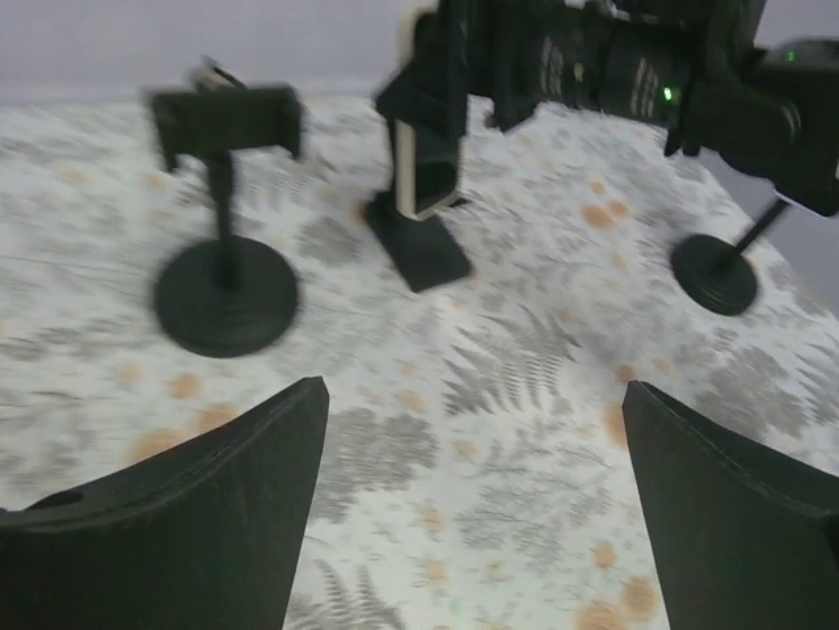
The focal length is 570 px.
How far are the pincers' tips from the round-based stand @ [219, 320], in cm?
34.2 cm.
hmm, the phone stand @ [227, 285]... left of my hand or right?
Left.
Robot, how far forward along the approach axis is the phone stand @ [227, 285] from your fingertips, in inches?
8.6 in.
